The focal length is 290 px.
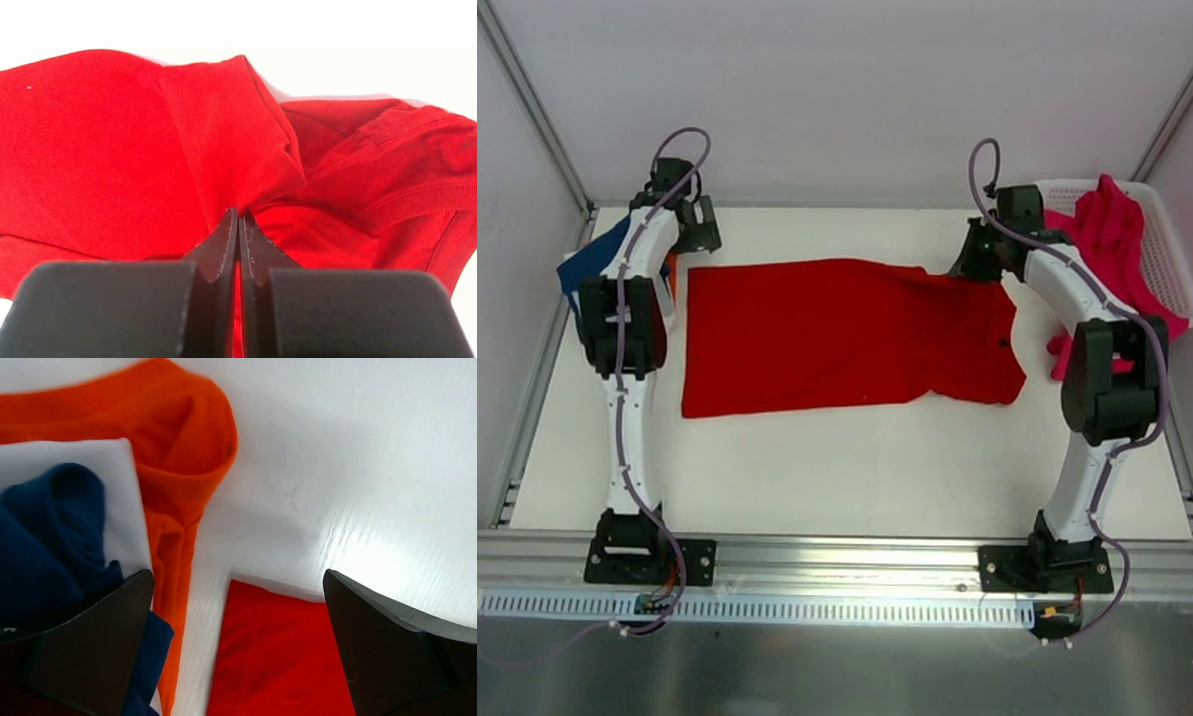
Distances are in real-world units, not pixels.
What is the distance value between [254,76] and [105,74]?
0.179m

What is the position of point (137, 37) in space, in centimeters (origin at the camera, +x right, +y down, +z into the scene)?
(-11.3, -15.7, 30.9)

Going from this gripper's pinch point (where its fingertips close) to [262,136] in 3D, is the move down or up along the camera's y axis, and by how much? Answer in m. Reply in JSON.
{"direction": "up", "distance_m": 0.050}

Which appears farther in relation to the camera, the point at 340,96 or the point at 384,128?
the point at 340,96

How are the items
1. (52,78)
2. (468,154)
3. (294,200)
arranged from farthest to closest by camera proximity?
(52,78) > (294,200) > (468,154)

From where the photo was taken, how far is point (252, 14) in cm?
26.2

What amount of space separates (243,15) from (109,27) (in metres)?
0.162

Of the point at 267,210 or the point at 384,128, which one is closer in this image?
the point at 384,128

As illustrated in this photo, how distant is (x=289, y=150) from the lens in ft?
0.621

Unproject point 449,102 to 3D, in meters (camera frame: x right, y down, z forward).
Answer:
(0.158, -0.061, 0.215)

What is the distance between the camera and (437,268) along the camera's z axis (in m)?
0.205

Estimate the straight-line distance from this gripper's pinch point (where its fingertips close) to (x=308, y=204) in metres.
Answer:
0.094

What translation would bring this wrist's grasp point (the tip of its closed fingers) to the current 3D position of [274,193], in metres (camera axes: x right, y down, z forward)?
(0.022, -0.011, 0.026)

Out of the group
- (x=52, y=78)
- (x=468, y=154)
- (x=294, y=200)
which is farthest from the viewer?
(x=52, y=78)

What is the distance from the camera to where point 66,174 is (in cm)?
35.4

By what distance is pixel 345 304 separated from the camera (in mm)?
29

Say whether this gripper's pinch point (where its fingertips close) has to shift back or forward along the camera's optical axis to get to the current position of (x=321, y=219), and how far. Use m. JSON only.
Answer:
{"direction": "forward", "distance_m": 0.067}

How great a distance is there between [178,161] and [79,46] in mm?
199

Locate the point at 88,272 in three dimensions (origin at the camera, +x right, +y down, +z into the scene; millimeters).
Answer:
(-17, 10, 31)

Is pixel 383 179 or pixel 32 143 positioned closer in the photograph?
pixel 383 179

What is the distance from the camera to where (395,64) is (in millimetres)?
225

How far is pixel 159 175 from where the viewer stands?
0.990 ft

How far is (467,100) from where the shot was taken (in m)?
0.213

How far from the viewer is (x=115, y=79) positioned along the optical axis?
0.308 m

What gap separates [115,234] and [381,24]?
1.122 feet

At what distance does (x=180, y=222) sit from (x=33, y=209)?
0.815 feet

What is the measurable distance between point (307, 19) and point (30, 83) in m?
0.336
